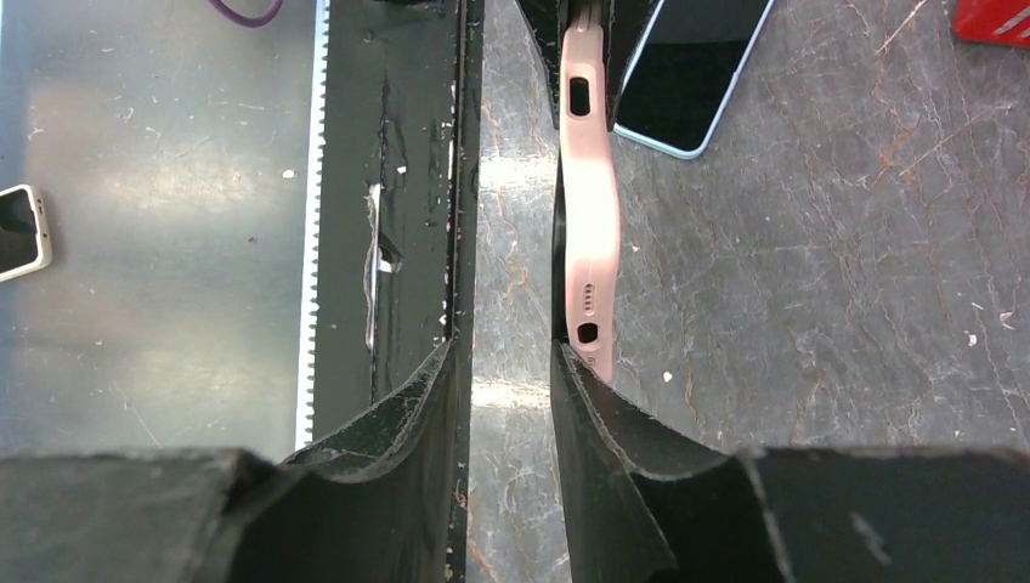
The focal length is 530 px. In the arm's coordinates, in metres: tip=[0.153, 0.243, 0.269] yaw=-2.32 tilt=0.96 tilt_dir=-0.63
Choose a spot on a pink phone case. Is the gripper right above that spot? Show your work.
Pink phone case: pixel (592, 230)
Spot straight below the gripper: (563, 337)
Error right in the picture ≈ 0.025 m
Error up in the picture ≈ 0.029 m
Picture right, in the arm's axes = (cos(yaw), sin(yaw)) = (cos(-2.32), sin(-2.32)) = (-0.681, -0.732)
Picture up, in the arm's axes = (-sin(yaw), cos(yaw)) = (0.732, -0.681)
Move = error right × picture right + error up × picture up = 0.025 × (-0.681, -0.732) + 0.029 × (0.732, -0.681) = (0.004, -0.038) m
Target = tip + move = (0.153, 0.243) + (0.004, -0.038) = (0.157, 0.205) m
Distance to move = √(0.004² + (-0.038)²) = 0.038 m
Lined up (within 0.02 m)? 0.038 ≥ 0.02, so no
